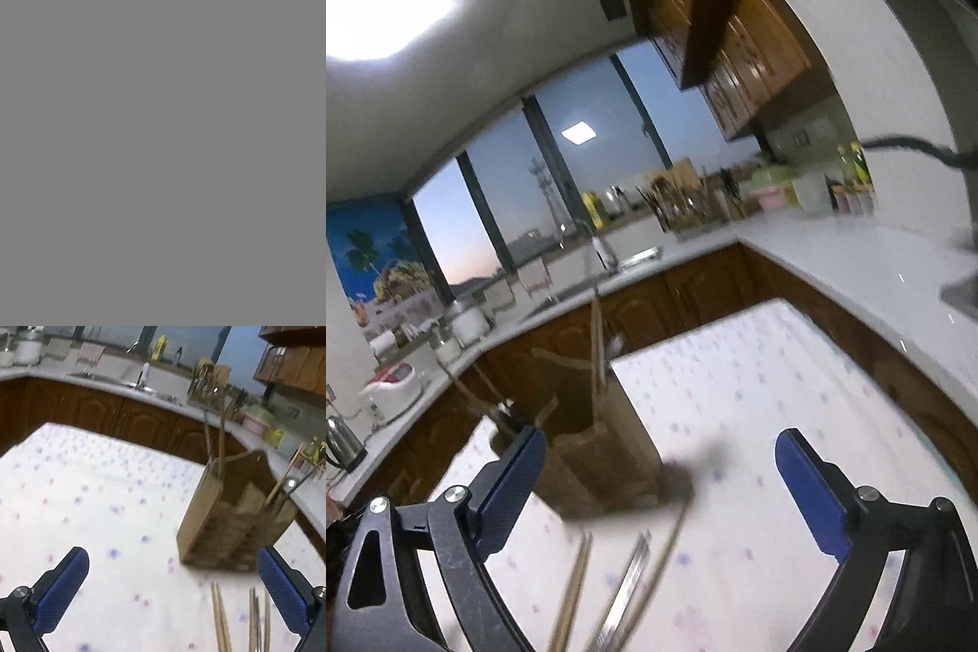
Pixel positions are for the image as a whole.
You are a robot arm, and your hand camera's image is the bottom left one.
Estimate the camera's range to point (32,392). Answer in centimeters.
It's 109.7 centimeters away.
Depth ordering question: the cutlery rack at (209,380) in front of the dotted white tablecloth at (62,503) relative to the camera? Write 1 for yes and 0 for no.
0
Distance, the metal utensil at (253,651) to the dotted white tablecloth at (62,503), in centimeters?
They're about 35.8 centimeters apart.
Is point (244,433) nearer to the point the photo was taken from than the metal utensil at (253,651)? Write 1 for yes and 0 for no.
0
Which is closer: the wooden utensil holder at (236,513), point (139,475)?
Looks like the wooden utensil holder at (236,513).
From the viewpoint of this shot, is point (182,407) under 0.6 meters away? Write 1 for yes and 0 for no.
0
